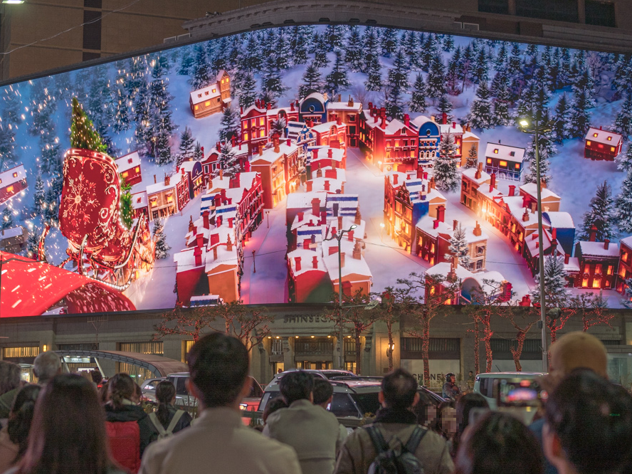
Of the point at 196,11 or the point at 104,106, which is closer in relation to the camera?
the point at 104,106

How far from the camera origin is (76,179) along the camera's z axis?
2470 inches

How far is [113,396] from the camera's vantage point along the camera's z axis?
21.7 feet

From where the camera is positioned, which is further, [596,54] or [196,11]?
[196,11]

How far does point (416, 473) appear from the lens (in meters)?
5.12

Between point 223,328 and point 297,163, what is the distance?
10.6 meters

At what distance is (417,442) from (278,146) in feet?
167

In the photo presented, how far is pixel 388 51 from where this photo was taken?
189 feet

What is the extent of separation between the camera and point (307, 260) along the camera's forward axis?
54071mm

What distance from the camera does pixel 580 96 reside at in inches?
2374

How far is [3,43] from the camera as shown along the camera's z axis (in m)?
77.3

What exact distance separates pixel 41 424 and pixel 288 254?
167ft

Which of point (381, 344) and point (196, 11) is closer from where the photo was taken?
point (381, 344)

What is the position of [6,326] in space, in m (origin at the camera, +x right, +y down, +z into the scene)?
(-20.87, 6.02, 65.68)

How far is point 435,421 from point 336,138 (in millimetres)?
43751

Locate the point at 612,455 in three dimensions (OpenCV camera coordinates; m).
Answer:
(0.85, 0.63, 2.81)

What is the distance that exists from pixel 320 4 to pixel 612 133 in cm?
1981

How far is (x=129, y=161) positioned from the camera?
6055 centimetres

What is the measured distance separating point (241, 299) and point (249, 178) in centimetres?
692

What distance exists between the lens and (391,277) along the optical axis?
5405cm

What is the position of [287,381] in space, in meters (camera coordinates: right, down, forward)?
(-0.20, 0.99, 6.68)
